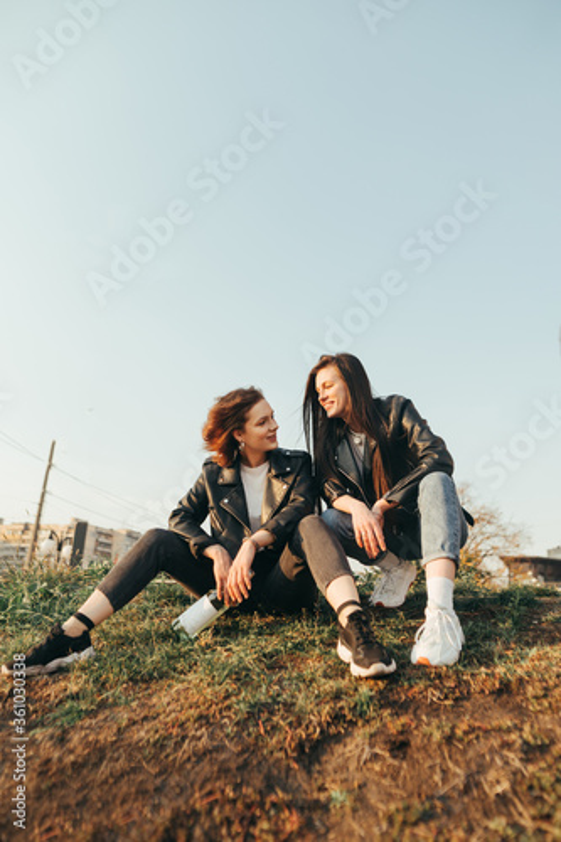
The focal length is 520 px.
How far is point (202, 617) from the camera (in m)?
3.02
